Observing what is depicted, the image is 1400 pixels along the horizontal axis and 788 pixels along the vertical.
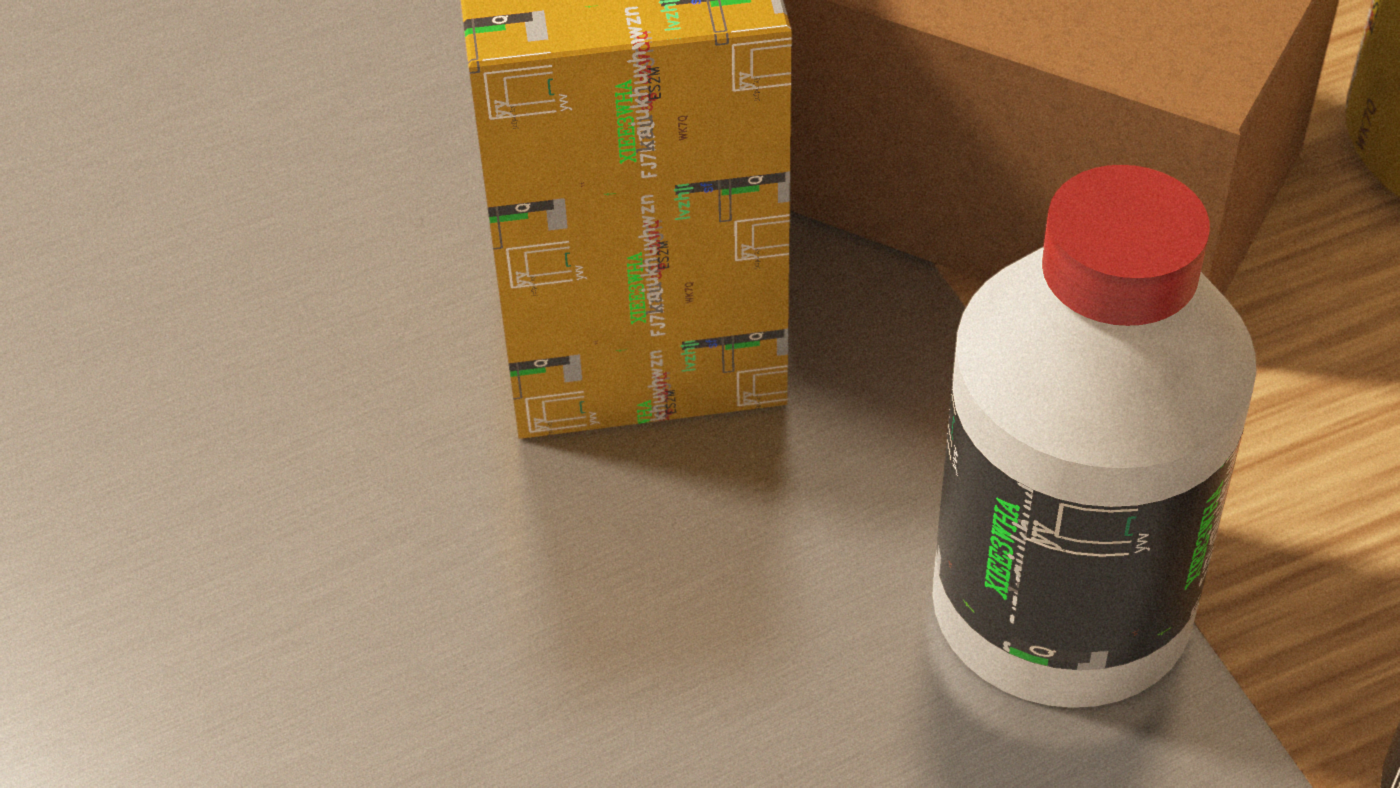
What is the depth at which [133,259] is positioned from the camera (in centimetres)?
58.7

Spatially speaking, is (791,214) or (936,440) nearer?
(936,440)

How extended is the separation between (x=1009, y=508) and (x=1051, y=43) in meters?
0.129

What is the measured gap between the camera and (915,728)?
488mm

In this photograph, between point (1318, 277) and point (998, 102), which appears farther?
point (1318, 277)

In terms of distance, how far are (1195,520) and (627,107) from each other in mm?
145

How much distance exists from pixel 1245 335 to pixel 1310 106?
16.6cm

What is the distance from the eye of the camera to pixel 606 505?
0.530m

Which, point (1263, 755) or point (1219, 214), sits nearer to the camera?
point (1263, 755)

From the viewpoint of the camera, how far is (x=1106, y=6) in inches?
20.71

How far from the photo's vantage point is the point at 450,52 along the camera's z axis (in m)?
0.638

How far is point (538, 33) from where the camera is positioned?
1.500ft

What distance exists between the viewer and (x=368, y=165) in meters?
0.608

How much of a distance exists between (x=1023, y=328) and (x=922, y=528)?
0.105 meters

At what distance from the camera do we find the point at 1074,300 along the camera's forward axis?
0.417 metres

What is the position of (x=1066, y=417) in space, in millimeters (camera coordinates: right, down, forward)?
(70, 5, 425)

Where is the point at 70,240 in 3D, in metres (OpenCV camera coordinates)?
(-0.168, -0.041, 0.592)
